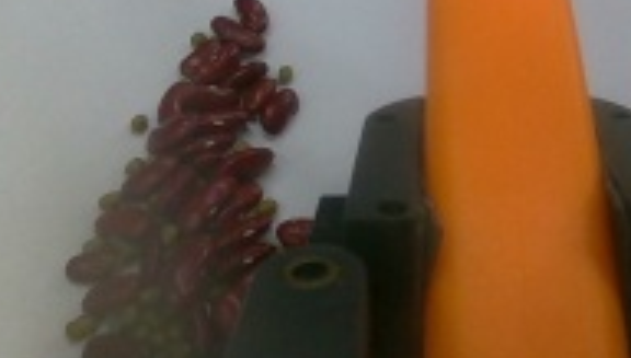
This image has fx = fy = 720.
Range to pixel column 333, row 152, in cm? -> I'd estimate 18.8 cm.
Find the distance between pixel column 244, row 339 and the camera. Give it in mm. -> Close to 65 mm.
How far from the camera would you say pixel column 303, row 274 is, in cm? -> Roughly 7.5 cm.
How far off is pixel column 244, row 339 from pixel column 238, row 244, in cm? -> They're about 10.4 cm apart.
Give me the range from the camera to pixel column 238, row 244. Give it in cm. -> Somewhere near 16.9 cm.
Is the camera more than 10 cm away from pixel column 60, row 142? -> yes
